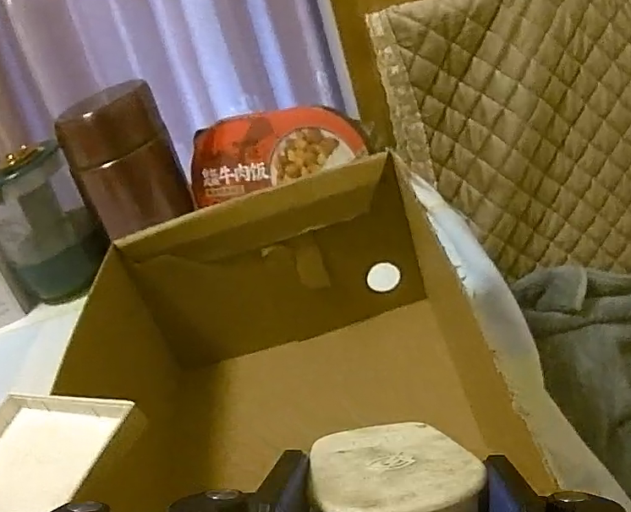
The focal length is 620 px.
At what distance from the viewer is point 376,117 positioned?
2.255 feet

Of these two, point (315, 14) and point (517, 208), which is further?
point (315, 14)

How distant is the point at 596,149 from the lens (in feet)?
2.120

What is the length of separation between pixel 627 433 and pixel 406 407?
389 millimetres

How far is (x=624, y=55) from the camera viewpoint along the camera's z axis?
602 millimetres

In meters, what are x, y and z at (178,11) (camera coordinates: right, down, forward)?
(-0.324, -0.563, 1.362)

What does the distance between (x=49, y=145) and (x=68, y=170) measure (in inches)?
1.51

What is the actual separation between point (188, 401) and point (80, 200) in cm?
30.8

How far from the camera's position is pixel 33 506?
0.569 ft

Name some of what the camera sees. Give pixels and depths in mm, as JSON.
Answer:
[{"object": "grey plug adapter", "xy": [397, 485], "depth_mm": 117}]

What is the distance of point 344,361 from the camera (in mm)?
456

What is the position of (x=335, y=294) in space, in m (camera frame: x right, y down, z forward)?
(0.015, 0.029, 0.475)

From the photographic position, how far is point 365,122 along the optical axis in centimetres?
69.5

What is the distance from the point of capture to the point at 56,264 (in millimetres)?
657

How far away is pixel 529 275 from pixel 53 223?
528 mm

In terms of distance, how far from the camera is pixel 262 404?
17.55 inches

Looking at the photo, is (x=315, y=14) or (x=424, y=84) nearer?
(x=424, y=84)

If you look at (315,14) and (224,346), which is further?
(315,14)
